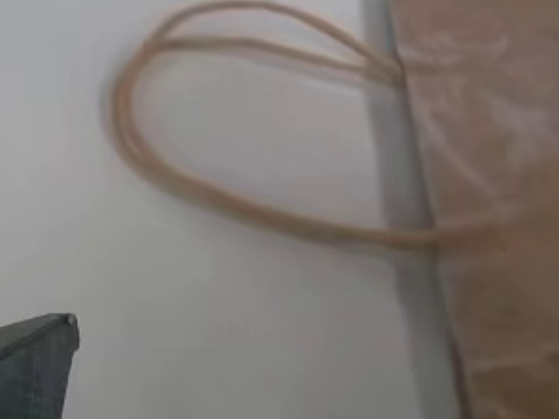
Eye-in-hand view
In this image, the depth of the surface at (429, 327) is roughly 21.8 cm.
The z-distance from the camera to the surface at (263, 202) is 23.2 cm.
Measured from the camera, the surface at (522, 134) is 24.3 cm away.
Measured in 3D, the distance from the surface at (429, 327) to the surface at (263, 202) is 6.3 cm.
Of the surface at (61, 316) and the surface at (374, 272), the lower depth value goes to the surface at (61, 316).
The z-distance from the camera to the surface at (182, 163) is 23.4 cm.
